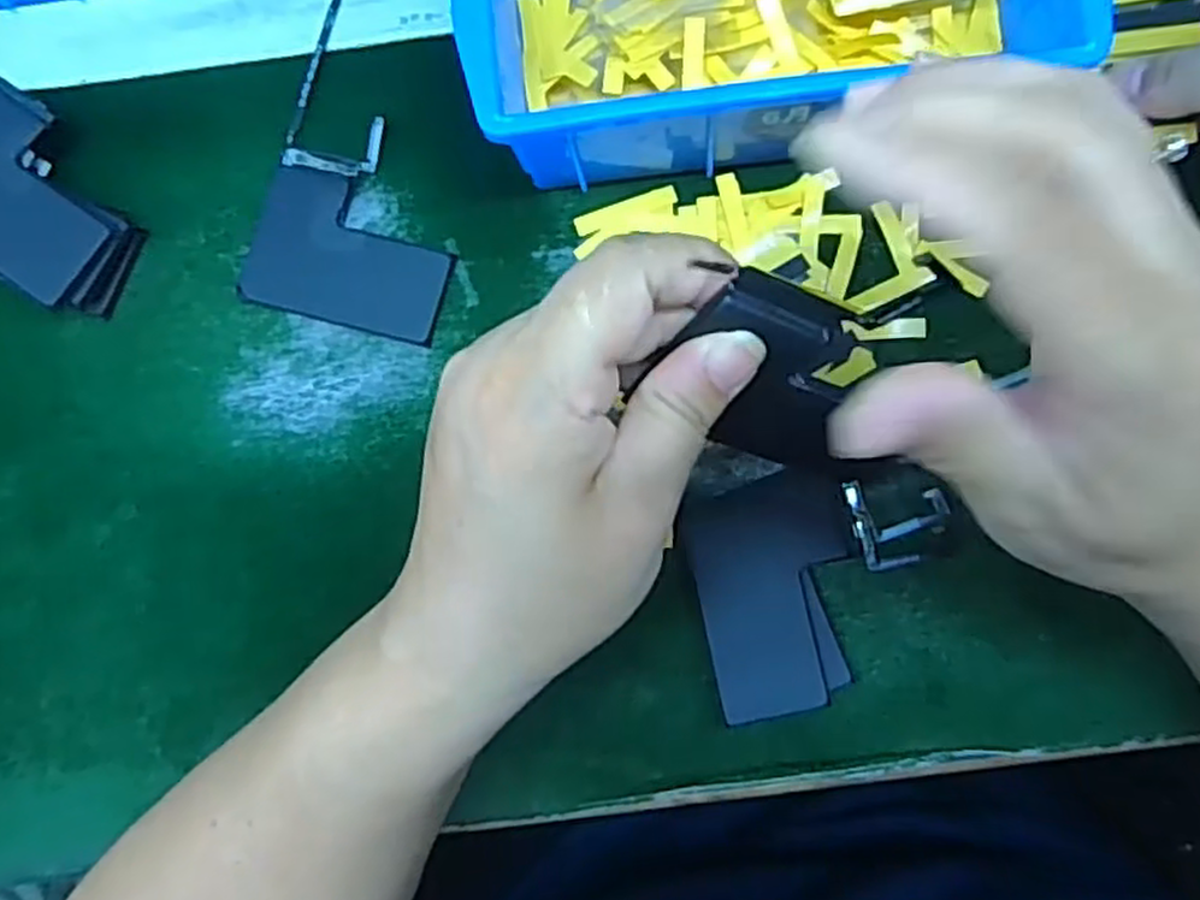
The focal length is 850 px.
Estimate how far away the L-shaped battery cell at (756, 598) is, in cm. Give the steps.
Endpoints: (766, 476), (766, 720)
Actual size ≈ 8.5 cm
Size in pixels = 720 - 476 = 244 px
Depth = focal length · actual size / size in pixels = 850 · 8.5 / 244 = 29.6 cm
